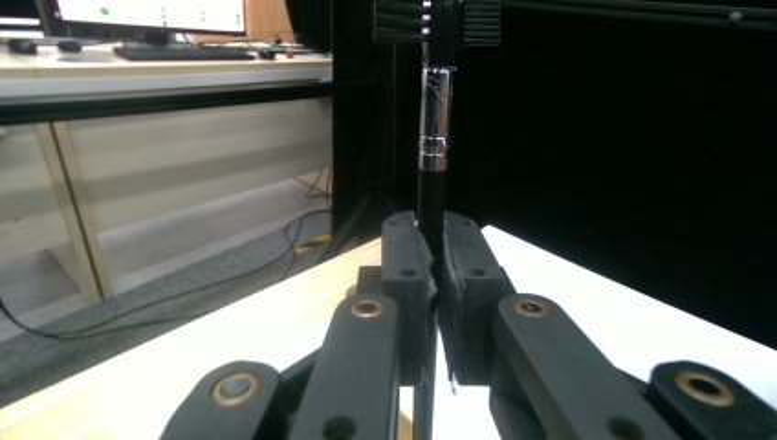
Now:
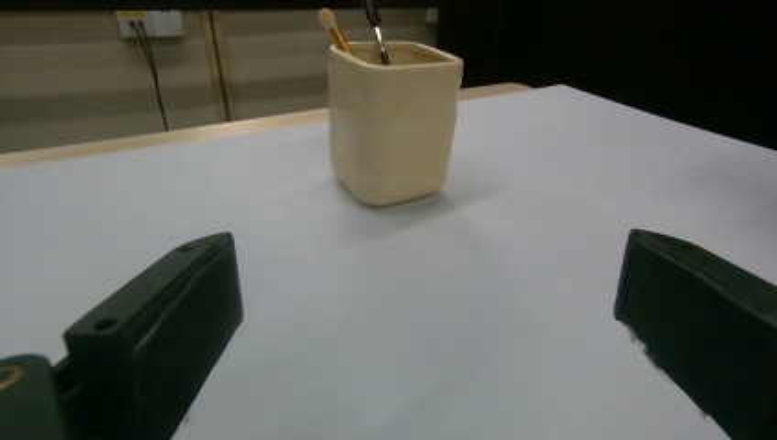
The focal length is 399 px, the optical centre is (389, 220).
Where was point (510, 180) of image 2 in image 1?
out of view
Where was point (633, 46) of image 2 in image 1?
[527, 143]
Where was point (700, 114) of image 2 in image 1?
[595, 210]
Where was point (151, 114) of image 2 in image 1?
out of view
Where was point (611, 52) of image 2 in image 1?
[507, 145]
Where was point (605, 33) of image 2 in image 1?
[501, 128]
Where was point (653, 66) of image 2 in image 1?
[548, 163]
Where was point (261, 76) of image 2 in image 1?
[124, 170]
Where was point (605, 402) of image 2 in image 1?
out of view
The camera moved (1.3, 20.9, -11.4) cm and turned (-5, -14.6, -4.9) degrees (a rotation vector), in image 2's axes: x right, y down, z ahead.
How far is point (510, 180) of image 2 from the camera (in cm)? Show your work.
In image 1: out of view, so can't triangulate
Estimated depth ≈ 37.4 cm
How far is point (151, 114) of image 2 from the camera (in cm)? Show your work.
In image 1: out of view, so can't triangulate
Estimated depth ≈ 126.5 cm
